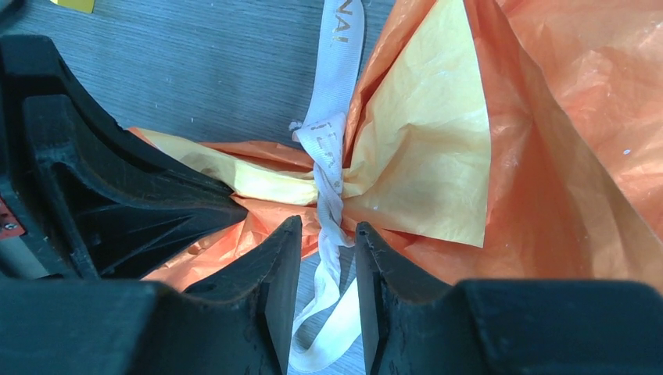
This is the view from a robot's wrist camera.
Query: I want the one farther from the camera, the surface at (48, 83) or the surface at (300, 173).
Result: The surface at (300, 173)
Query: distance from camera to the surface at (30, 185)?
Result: About 8.9 cm
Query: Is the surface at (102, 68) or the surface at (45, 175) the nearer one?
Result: The surface at (45, 175)
